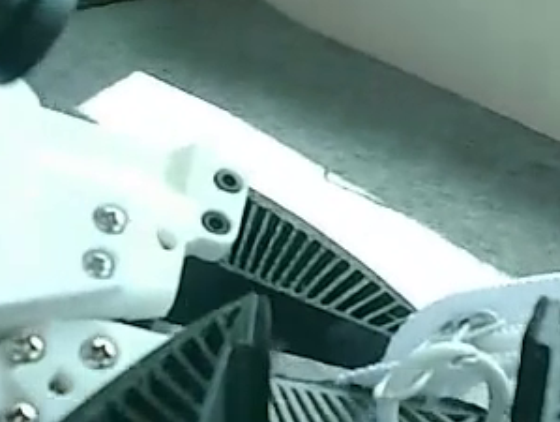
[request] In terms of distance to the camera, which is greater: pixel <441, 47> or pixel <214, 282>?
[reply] pixel <441, 47>
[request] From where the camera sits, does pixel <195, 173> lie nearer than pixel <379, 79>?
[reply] yes
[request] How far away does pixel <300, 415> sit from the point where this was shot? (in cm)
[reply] 15.1 cm
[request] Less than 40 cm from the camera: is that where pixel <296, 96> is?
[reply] no
